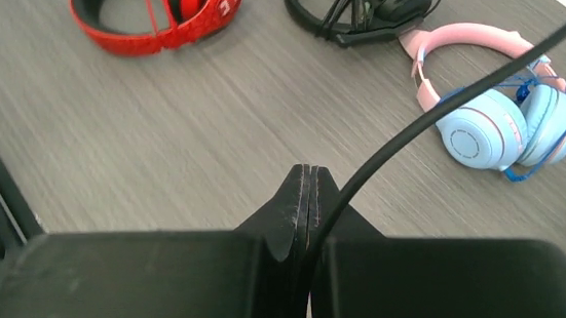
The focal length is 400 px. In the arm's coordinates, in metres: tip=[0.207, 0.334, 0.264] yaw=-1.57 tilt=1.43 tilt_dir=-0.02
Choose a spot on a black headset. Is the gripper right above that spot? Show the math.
Black headset: pixel (390, 2)
Where the gripper would land: (289, 293)
Offset right in the picture ≈ 0.103 m
Offset up in the picture ≈ 0.308 m
Picture right, in the arm's axes = (cos(yaw), sin(yaw)) = (cos(-1.57), sin(-1.57)) = (0.001, -1.000)
Picture up, in the arm's axes = (-sin(yaw), cos(yaw)) = (1.000, 0.001)
Move = offset right × picture right + offset up × picture up = 0.103 × (0.001, -1.000) + 0.308 × (1.000, 0.001) = (0.308, -0.103) m
Goal = tip + move = (0.207, 0.334) + (0.308, -0.103) = (0.515, 0.231) m
Length of the move = √(0.308² + (-0.103)²) = 0.325 m
Lined up (within 0.02 m)? 0.325 ≥ 0.02, so no
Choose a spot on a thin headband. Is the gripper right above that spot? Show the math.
Thin headband: pixel (417, 43)
Where the gripper would land: (289, 293)
Offset right in the picture ≈ 0.145 m
Offset up in the picture ≈ 0.285 m
Picture right, in the arm's axes = (cos(yaw), sin(yaw)) = (cos(-1.57), sin(-1.57)) = (0.001, -1.000)
Picture up, in the arm's axes = (-sin(yaw), cos(yaw)) = (1.000, 0.001)
Move = offset right × picture right + offset up × picture up = 0.145 × (0.001, -1.000) + 0.285 × (1.000, 0.001) = (0.285, -0.145) m
Goal = tip + move = (0.207, 0.334) + (0.285, -0.145) = (0.492, 0.189) m
Length of the move = √(0.285² + (-0.145)²) = 0.320 m
Lined up (within 0.02 m)? 0.320 ≥ 0.02, so no
